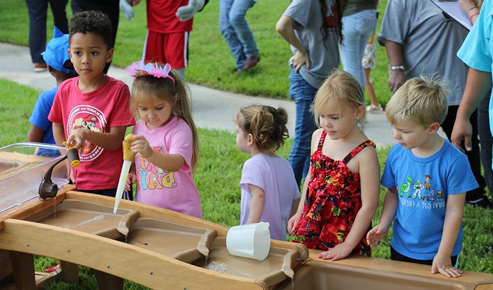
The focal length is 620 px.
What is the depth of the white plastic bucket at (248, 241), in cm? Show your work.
Edge pixels: (225, 241), (270, 241)
True size ≈ 18.1 cm
Size in the image = 270 - 225 = 45 px
Distance = focal length × true size / size in the image = 620 × 18.1 / 45 = 249.4 cm
